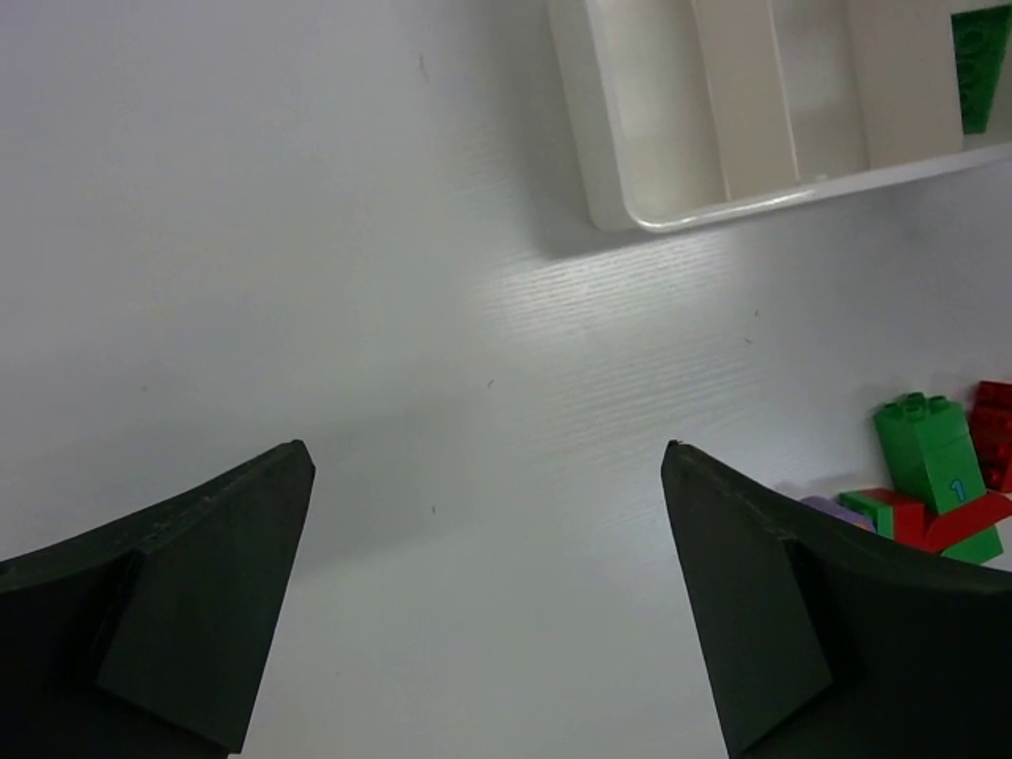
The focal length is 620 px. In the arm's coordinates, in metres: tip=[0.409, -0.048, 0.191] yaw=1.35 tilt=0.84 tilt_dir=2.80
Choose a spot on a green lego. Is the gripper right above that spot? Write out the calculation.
Green lego: at (930, 451)
Where the gripper would land: (453, 401)
Offset right in the image ≈ 0.263 m
Offset up in the image ≈ -0.032 m
Image right, in the arm's axes = (cos(yaw), sin(yaw)) = (cos(1.35), sin(1.35)) = (0.219, 0.976)
Image up, in the arm's axes = (-sin(yaw), cos(yaw)) = (-0.976, 0.219)
Move = offset right × image right + offset up × image up = 0.263 × (0.219, 0.976) + (-0.032) × (-0.976, 0.219) = (0.089, 0.250) m
New position = tip + move = (0.409, -0.048) + (0.089, 0.250) = (0.498, 0.202) m
Distance to move = √(0.089² + 0.250²) = 0.265 m
Lined up (within 0.02 m)? 0.265 ≥ 0.02, so no
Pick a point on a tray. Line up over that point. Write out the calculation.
Tray: at (745, 204)
Where the gripper would land: (453, 401)
Offset right in the image ≈ 0.113 m
Offset up in the image ≈ 0.083 m
Image right, in the arm's axes = (cos(yaw), sin(yaw)) = (cos(1.35), sin(1.35)) = (0.219, 0.976)
Image up, in the arm's axes = (-sin(yaw), cos(yaw)) = (-0.976, 0.219)
Move = offset right × image right + offset up × image up = 0.113 × (0.219, 0.976) + 0.083 × (-0.976, 0.219) = (-0.056, 0.128) m
New position = tip + move = (0.409, -0.048) + (-0.056, 0.128) = (0.353, 0.080) m
Distance to move = √((-0.056)² + 0.128²) = 0.140 m
Already lined up (within 0.02 m)? 0.140 ≥ 0.02, so no
